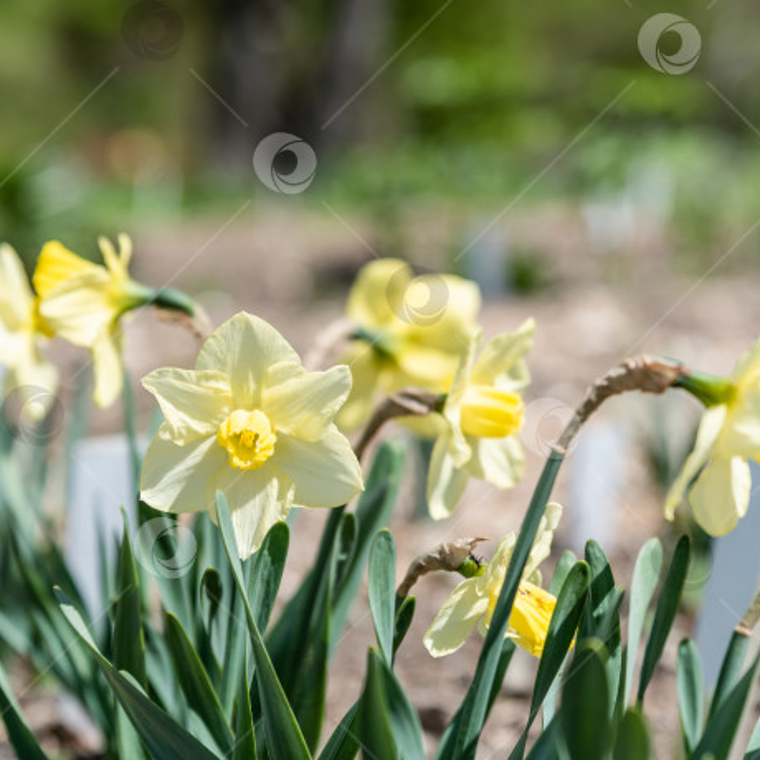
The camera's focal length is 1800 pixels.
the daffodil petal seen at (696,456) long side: 0.044m
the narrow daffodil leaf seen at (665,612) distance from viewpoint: 0.638m
